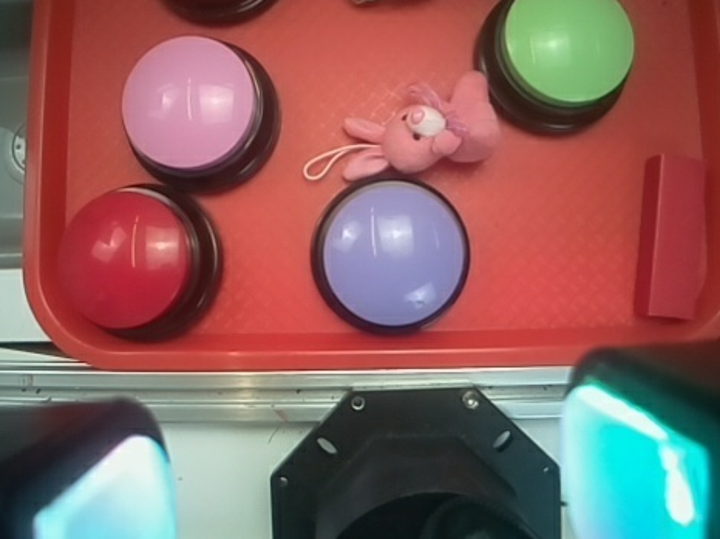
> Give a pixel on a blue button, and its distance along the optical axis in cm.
(390, 252), 25.7 cm
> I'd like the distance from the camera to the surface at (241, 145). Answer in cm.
The distance from the camera to the surface at (241, 145) is 26.9 cm.
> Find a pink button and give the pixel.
(192, 107)
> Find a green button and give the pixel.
(567, 47)
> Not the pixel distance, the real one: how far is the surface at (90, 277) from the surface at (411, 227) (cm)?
The estimated distance from the surface at (411, 227) to the surface at (90, 277) is 16.6 cm.
